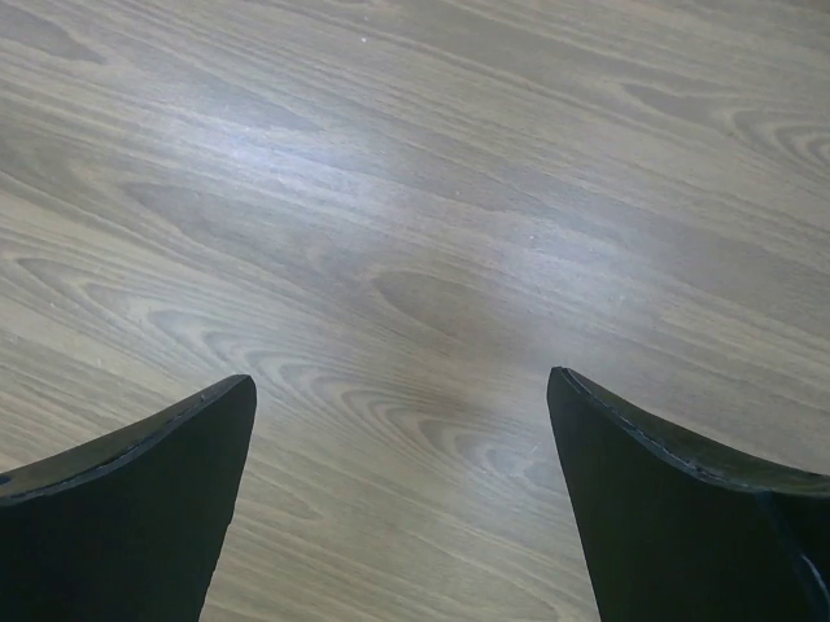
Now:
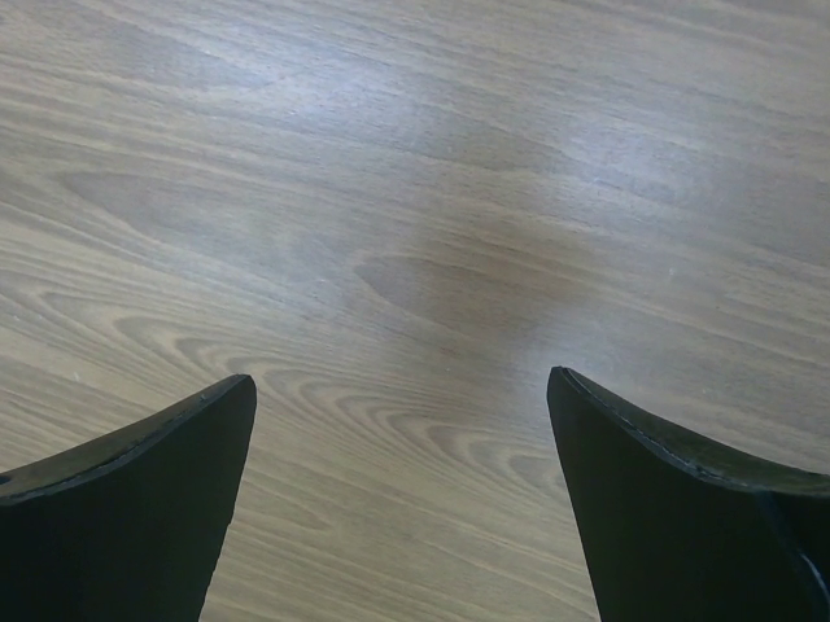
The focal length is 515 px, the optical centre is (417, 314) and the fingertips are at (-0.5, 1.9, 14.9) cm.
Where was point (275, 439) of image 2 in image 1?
[280, 429]
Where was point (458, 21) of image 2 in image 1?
[471, 101]
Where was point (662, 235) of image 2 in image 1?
[613, 269]
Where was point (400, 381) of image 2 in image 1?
[400, 378]
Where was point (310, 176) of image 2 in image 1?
[343, 202]
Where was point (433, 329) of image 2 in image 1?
[432, 334]
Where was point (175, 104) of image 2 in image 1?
[239, 137]
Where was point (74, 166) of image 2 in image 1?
[141, 178]
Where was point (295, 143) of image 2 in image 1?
[335, 176]
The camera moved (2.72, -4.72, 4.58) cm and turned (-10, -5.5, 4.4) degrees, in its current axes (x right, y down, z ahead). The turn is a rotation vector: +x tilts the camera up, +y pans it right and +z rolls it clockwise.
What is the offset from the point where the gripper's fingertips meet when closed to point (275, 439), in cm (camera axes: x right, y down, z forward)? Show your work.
Match in image 1: (280, 429)
Lens distortion: small
Without the rotation = (280, 429) rotated by (10, 5.5, -4.4) degrees = (340, 344)
Disparity in y = 344 − 439 = -95 px
Pixels from centre = 344 − 314 = 30 px
Depth = (focal length × move down − pixels from centre × move ahead) ÷ disparity = (515 × (-4.72) − 30 × 4.58) ÷ (-95) = (-2430.8 − 137.4) ÷ (-95) = -2568.2 ÷ (-95) = 27.0 cm
Right of the camera = (x − centre x) × depth ÷ focal length = (275 − 417) × 27.0 ÷ 515 = -7.4 cm
Down from the camera = (y − centre y) × depth ÷ focal length = (439 − 314) × 27.0 ÷ 515 = 6.6 cm
Offset = (right, down, depth) − fingertips = (-7.4, 6.6, 27.0) − (-0.5, 1.9, 14.9) = (-6.9, 4.7, 12.1) cm
Between the fingers? no
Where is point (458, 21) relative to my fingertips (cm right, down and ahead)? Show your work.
Match in image 1: (471, 101)
Lens distortion: small
Without the rotation = (471, 101) rotated by (10, 5.5, -4.4) degrees = (507, -24)
Disparity in x = 507 − 458 = 49 px
Pixels from centre = 507 − 417 = 90 px
Depth = (focal length × move right − pixels from centre × move ahead) ÷ disparity = (515 × 2.72 − 90 × 4.58) ÷ 49 = (1400.8 − 412.2) ÷ 49 = 988.6 ÷ 49 = 20.2 cm
Right of the camera ≈ 1.6 cm
Down from the camera ≈ -11.7 cm
Offset = (right, down, depth) − fingertips = (1.6, -11.7, 20.2) − (-0.5, 1.9, 14.9) = (2.1, -13.6, 5.3) cm
Between the fingers? no
